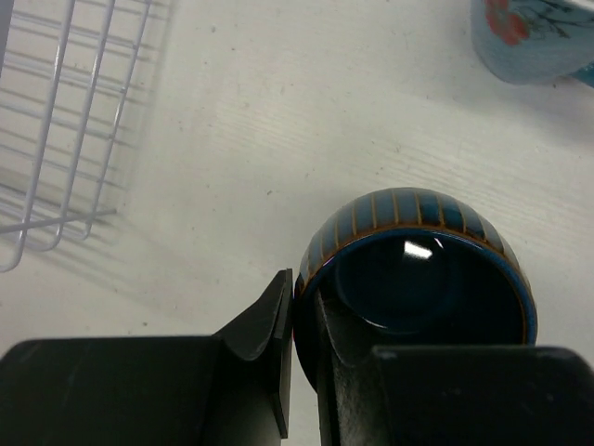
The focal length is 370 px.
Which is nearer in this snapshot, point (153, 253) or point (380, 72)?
point (380, 72)

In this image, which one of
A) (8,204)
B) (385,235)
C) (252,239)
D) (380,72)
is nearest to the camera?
(385,235)

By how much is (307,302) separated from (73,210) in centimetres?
23.2

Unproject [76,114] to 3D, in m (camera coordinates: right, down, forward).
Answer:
(-0.166, -0.083, 0.263)

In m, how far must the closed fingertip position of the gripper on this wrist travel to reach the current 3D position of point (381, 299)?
0.038

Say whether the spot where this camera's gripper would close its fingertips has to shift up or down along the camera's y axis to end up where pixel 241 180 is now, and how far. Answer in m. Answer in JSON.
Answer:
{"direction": "up", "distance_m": 0.049}

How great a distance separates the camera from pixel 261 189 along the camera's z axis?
0.236 m

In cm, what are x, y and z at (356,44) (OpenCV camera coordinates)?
(3.1, -11.0, 21.7)

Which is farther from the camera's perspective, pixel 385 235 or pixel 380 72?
pixel 380 72

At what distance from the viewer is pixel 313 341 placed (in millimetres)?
123

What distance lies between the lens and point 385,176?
218 millimetres

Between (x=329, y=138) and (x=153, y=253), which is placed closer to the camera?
(x=329, y=138)

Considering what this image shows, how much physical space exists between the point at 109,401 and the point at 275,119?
21.7 centimetres

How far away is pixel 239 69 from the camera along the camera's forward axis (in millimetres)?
234

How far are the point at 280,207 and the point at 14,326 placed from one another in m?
0.242

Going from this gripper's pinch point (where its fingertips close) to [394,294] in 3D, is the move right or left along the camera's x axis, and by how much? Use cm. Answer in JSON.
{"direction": "right", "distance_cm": 4.0}

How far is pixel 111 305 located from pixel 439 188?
9.46 inches

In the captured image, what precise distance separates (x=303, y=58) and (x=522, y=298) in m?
0.183

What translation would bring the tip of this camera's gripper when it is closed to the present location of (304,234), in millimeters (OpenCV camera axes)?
(2, -14, 81)

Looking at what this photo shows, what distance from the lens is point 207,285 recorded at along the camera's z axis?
0.248 meters

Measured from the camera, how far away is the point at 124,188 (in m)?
0.258

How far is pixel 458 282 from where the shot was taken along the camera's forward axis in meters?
0.149

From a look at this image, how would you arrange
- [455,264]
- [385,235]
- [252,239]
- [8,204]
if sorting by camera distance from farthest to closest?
1. [8,204]
2. [252,239]
3. [455,264]
4. [385,235]

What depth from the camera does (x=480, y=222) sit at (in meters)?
0.116

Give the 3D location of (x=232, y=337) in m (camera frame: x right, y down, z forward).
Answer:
(-0.016, 0.024, 0.081)

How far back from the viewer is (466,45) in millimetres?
204

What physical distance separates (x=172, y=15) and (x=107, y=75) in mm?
63
